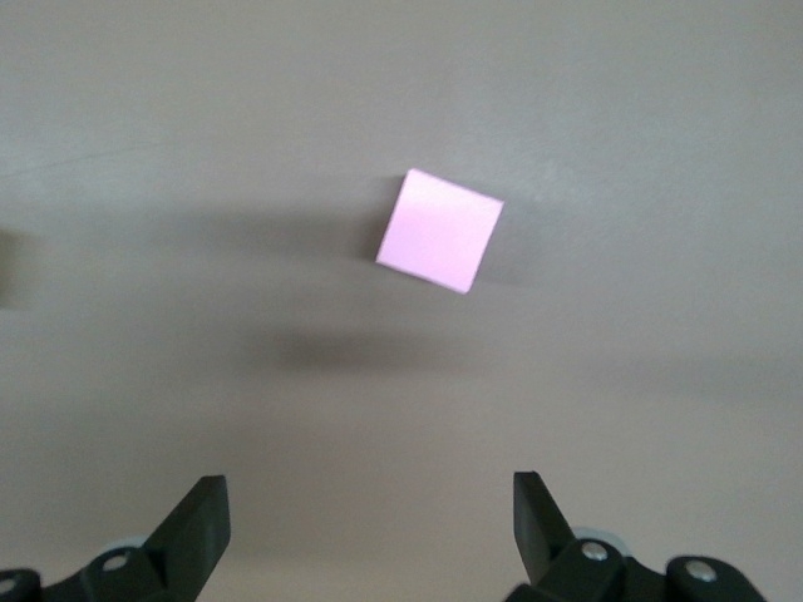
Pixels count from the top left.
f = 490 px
Q: Would the tool's pointing direction hit within 4 cm of the pink block?
A: No
Q: Would the hand remain short of the pink block following a 30 cm forward move along its axis?
A: No
